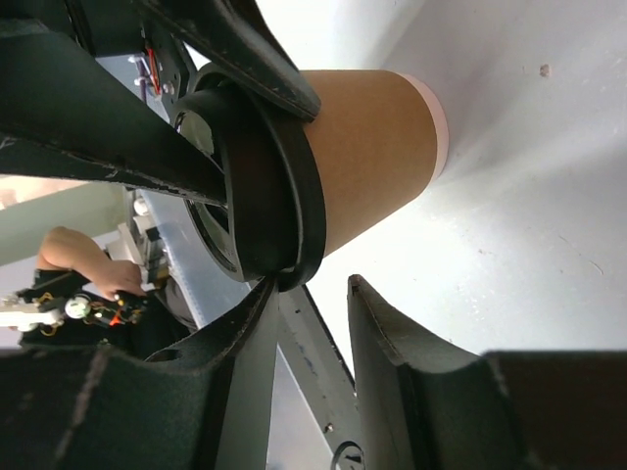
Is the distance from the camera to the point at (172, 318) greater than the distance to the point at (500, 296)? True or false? true
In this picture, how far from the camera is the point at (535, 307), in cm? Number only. 16.8
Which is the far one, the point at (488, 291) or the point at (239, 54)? point at (488, 291)
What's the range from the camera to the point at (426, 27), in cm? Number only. 16.5
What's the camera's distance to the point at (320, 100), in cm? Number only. 12.8
